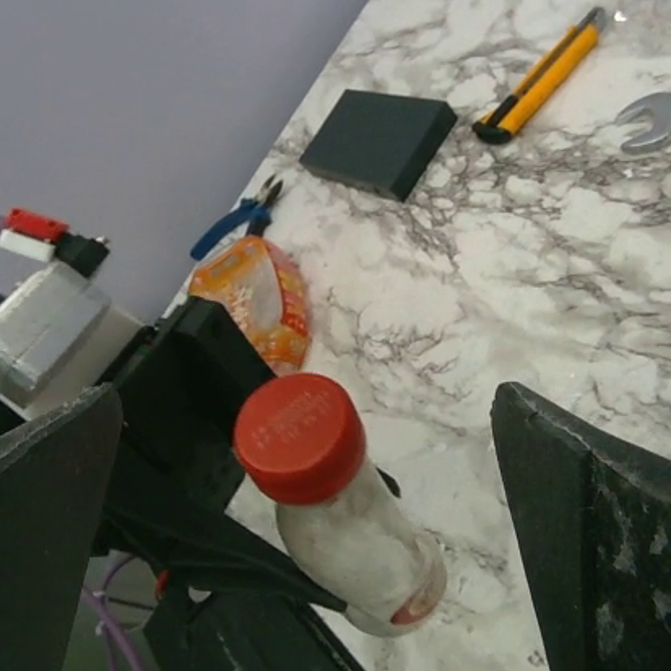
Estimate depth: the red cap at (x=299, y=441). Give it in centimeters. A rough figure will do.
19
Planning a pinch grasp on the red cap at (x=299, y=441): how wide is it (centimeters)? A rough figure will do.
4
